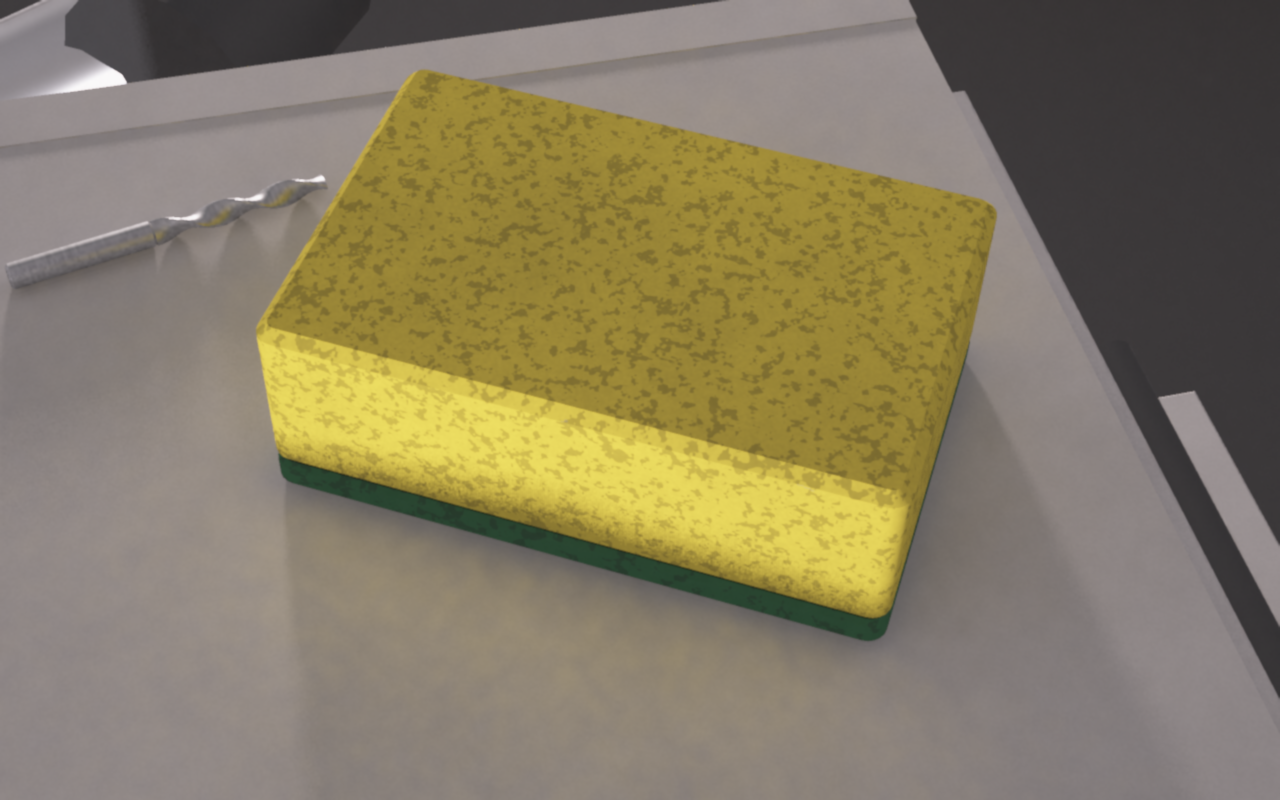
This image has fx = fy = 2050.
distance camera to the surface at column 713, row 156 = 14 in.
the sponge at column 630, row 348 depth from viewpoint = 13 in.
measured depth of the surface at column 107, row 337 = 15 in.
